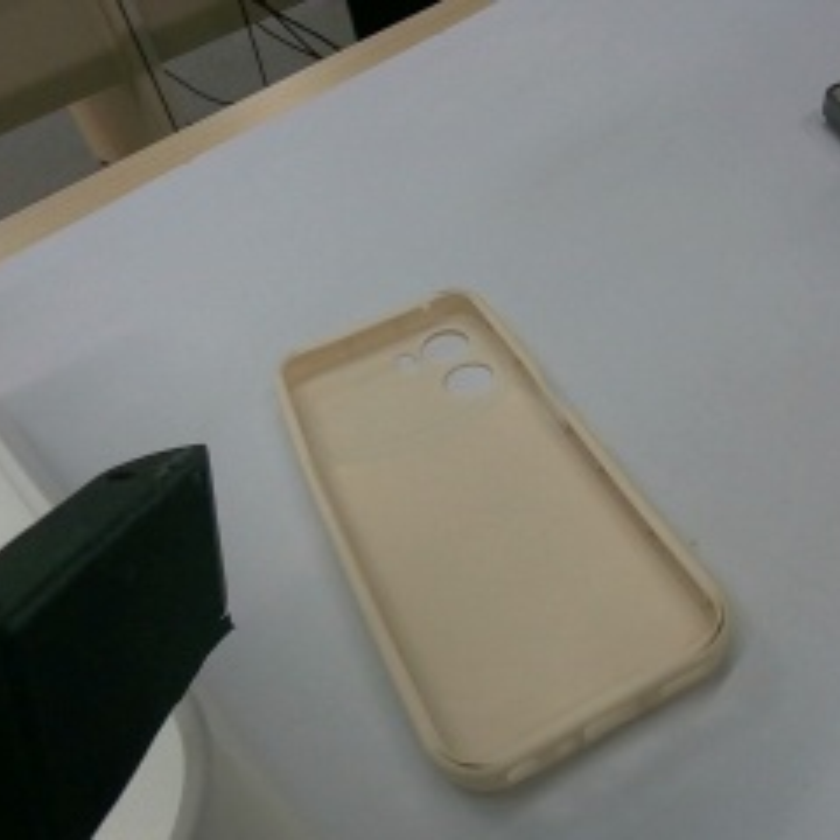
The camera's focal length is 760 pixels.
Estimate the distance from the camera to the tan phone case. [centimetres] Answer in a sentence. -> It's 22.4 centimetres away.
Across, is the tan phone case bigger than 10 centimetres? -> Nope.
